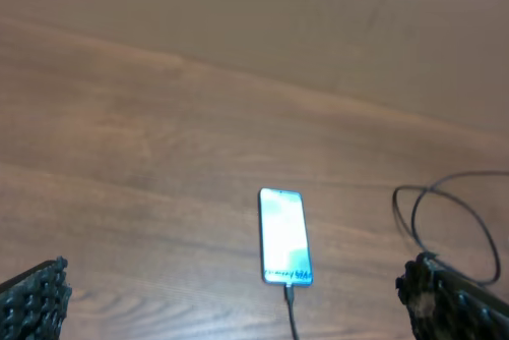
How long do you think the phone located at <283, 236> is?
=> 15.8 cm
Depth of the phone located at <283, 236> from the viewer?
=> 51.8 cm
